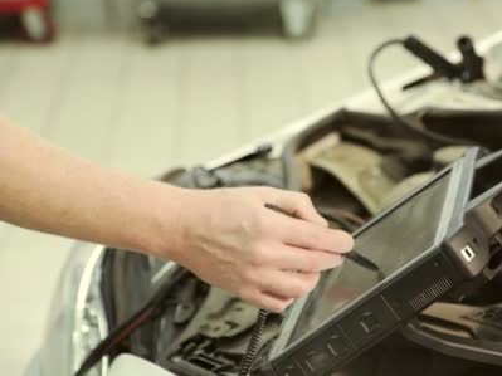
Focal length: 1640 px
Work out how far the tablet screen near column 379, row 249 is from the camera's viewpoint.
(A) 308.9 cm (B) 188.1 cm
(B) 188.1 cm
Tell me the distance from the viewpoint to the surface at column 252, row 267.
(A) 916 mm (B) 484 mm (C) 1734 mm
(C) 1734 mm
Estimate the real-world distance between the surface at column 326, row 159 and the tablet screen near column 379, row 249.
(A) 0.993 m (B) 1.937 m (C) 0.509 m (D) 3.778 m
(C) 0.509 m
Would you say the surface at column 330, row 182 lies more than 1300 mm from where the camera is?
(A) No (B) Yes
(B) Yes
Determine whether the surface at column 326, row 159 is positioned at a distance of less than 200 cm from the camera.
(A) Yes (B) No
(B) No
